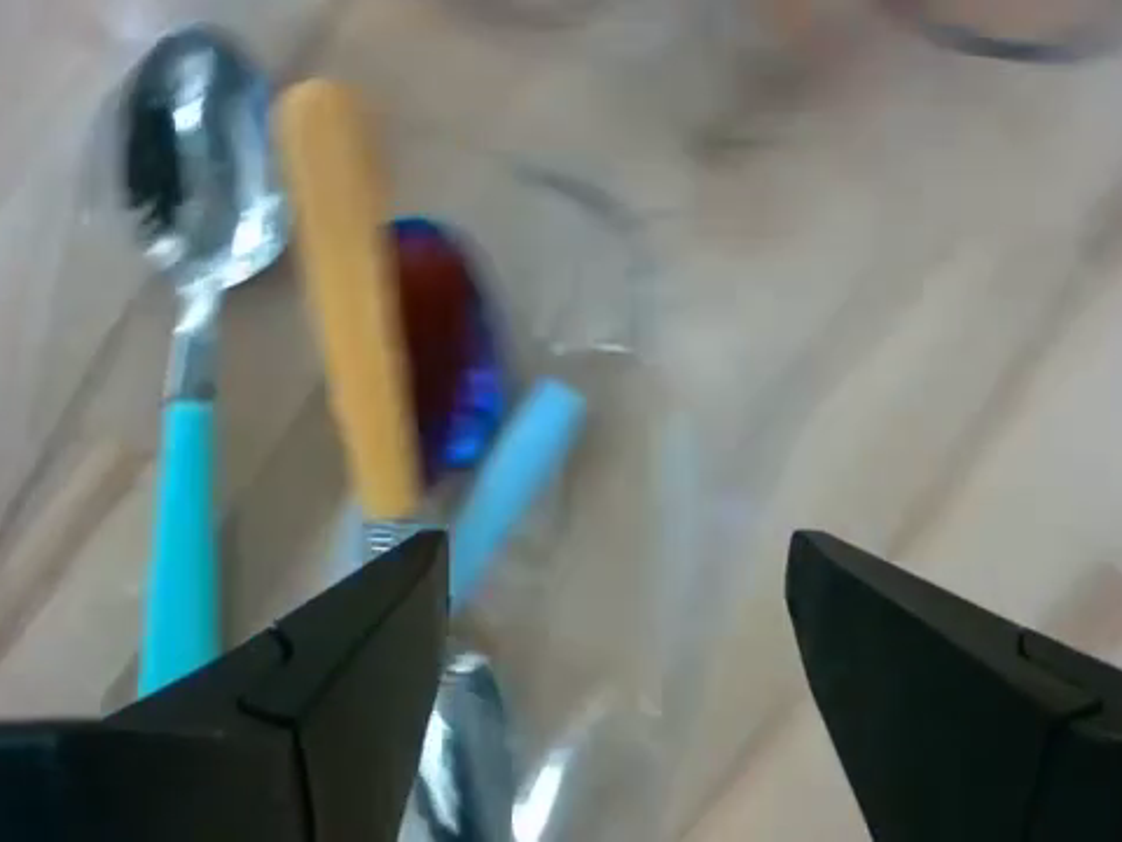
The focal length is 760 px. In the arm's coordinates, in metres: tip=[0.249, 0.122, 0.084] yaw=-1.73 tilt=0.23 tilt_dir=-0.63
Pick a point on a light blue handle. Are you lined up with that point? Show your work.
Light blue handle: pixel (513, 466)
Spot straight below the gripper: (558, 447)
Offset right in the picture ≈ -0.012 m
Offset up in the picture ≈ -0.005 m
Picture right, in the arm's axes = (cos(yaw), sin(yaw)) = (cos(-1.73), sin(-1.73)) = (-0.159, -0.987)
Picture up, in the arm's axes = (-sin(yaw), cos(yaw)) = (0.987, -0.159)
Move = offset right * picture right + offset up * picture up = -0.012 * (-0.159, -0.987) + (-0.005) * (0.987, -0.159) = (-0.003, 0.013) m
Goal = tip + move = (0.249, 0.122) + (-0.003, 0.013) = (0.246, 0.135) m
Distance to move = sqrt((-0.003)^2 + 0.013^2) = 0.013 m
Lined up (within 0.02 m)? 0.013 < 0.02, so yes
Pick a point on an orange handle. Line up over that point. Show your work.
Orange handle: pixel (347, 302)
Spot straight below the gripper: (558, 447)
Offset right in the picture ≈ -0.051 m
Offset up in the picture ≈ 0.038 m
Picture right, in the arm's axes = (cos(yaw), sin(yaw)) = (cos(-1.73), sin(-1.73)) = (-0.159, -0.987)
Picture up, in the arm's axes = (-sin(yaw), cos(yaw)) = (0.987, -0.159)
Move = offset right * picture right + offset up * picture up = -0.051 * (-0.159, -0.987) + 0.038 * (0.987, -0.159) = (0.046, 0.044) m
Goal = tip + move = (0.249, 0.122) + (0.046, 0.044) = (0.295, 0.166) m
Distance to move = sqrt(0.046^2 + 0.044^2) = 0.064 m
Lined up already (within 0.02 m)? 0.064 >= 0.02, so no
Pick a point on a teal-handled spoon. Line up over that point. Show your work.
Teal-handled spoon: pixel (183, 354)
Spot straight below the gripper: (558, 447)
Offset right in the picture ≈ -0.096 m
Offset up in the picture ≈ 0.026 m
Picture right, in the arm's axes = (cos(yaw), sin(yaw)) = (cos(-1.73), sin(-1.73)) = (-0.159, -0.987)
Picture up, in the arm's axes = (-sin(yaw), cos(yaw)) = (0.987, -0.159)
Move = offset right * picture right + offset up * picture up = -0.096 * (-0.159, -0.987) + 0.026 * (0.987, -0.159) = (0.041, 0.091) m
Goal = tip + move = (0.249, 0.122) + (0.041, 0.091) = (0.290, 0.213) m
Distance to move = sqrt(0.041^2 + 0.091^2) = 0.100 m
Lined up already (within 0.02 m)? 0.100 >= 0.02, so no
